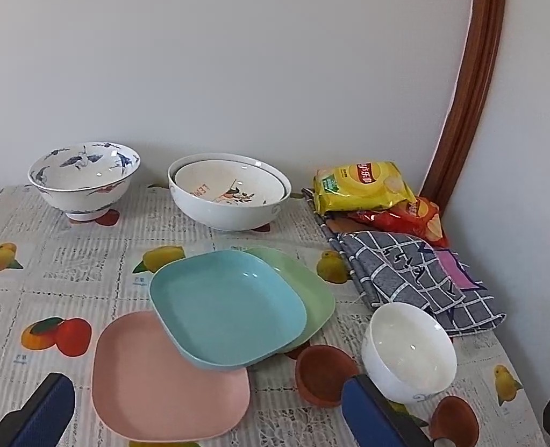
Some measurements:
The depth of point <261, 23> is 20.3 inches.
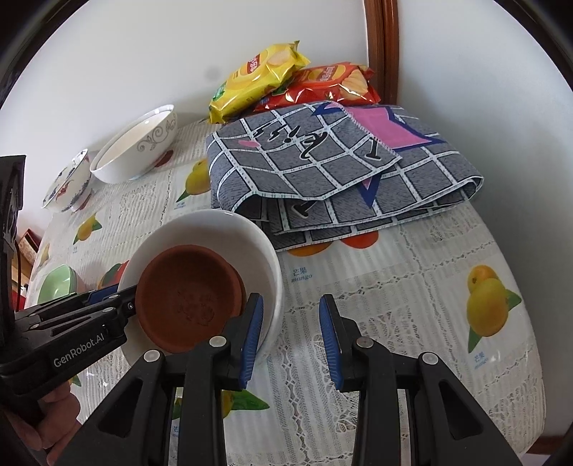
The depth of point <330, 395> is 4.8 inches.
